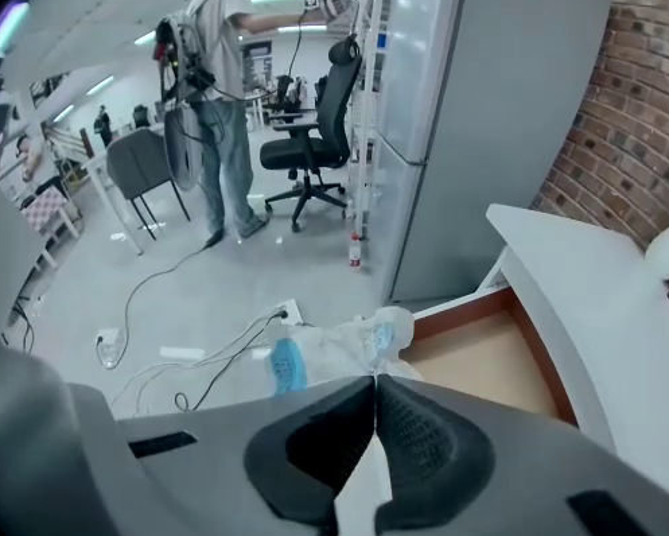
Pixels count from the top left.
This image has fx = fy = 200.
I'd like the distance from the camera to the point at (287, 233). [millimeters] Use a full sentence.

From where the picture was taken, the point at (287, 233) is about 1457 mm away.

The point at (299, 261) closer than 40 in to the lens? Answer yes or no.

No.

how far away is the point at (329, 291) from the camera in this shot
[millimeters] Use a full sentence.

From the lens, the point at (329, 291) is about 1109 mm away.

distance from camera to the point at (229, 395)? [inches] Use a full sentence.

The depth of the point at (229, 395) is 30.2 in.

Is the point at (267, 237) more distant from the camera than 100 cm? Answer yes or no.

Yes.

